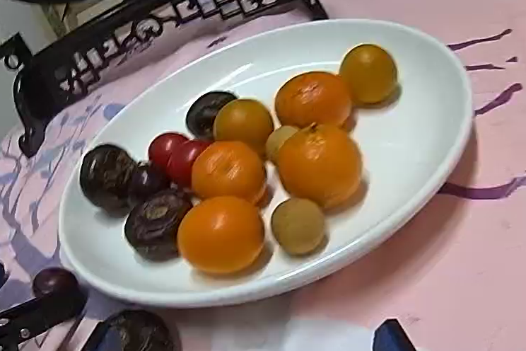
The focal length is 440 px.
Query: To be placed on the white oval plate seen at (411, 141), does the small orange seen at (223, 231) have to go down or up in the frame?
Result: up
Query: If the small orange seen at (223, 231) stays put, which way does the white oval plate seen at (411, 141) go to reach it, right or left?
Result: left
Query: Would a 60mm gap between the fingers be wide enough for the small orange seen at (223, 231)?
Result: Yes.
